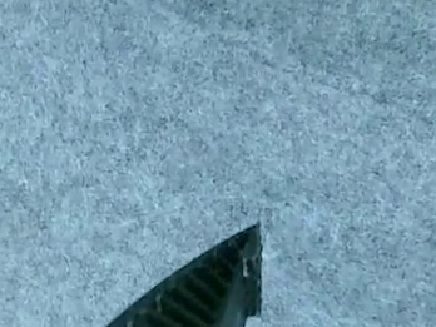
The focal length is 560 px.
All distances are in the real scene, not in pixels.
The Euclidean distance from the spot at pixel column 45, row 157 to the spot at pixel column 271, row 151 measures 4 inches.
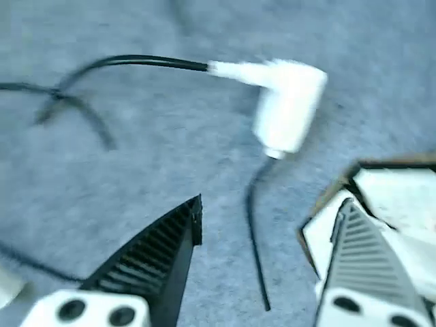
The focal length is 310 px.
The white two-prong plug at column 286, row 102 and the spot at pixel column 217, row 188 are 3 inches apart.
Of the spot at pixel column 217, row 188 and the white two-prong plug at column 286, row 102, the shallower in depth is the white two-prong plug at column 286, row 102.
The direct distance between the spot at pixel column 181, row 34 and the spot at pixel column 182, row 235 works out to 5 inches.
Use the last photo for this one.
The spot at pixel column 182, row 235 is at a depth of 4 inches.
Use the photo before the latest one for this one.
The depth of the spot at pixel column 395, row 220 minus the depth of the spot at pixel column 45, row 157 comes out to -2 inches.
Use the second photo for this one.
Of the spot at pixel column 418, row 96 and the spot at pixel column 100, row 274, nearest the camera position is the spot at pixel column 100, row 274.
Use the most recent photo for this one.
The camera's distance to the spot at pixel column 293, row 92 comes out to 7 inches.
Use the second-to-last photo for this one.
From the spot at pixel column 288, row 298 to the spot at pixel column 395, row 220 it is 2 inches.
